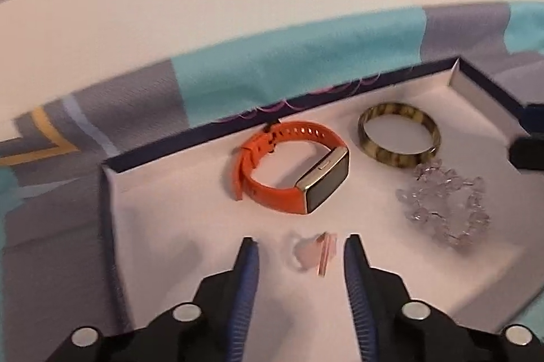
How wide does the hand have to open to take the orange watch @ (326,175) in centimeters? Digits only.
6.7
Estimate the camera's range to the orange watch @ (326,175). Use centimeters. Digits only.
19.4
